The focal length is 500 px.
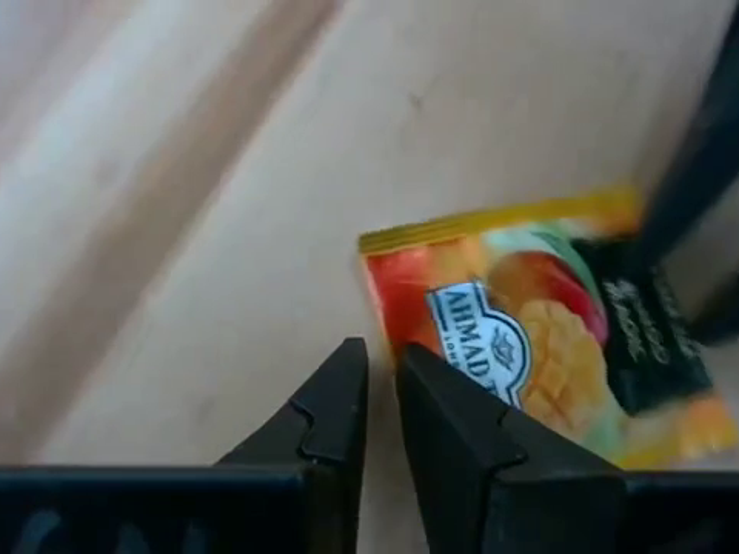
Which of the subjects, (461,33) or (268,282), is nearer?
(268,282)

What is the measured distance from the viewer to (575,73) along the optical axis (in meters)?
0.13

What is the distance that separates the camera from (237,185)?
108mm

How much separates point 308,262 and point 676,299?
3.32 inches

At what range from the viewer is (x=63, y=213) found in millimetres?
101

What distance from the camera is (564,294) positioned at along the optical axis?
0.11 m

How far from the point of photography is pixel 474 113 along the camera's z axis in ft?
0.39

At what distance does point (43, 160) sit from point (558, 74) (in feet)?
0.40

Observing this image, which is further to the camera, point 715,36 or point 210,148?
point 715,36

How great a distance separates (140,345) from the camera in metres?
0.10

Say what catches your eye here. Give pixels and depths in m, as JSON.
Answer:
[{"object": "mango tea packet", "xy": [538, 347], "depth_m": 0.107}]

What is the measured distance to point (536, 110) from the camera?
0.12 metres

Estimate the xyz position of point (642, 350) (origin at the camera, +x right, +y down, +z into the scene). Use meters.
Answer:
(0.060, 0.016, 0.111)

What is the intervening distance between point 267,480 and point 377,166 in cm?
8.8

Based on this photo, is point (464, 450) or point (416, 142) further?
point (416, 142)

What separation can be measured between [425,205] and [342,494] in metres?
0.07

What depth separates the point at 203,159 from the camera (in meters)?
0.11

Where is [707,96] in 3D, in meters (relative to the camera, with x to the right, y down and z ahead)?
(0.069, -0.037, 0.104)
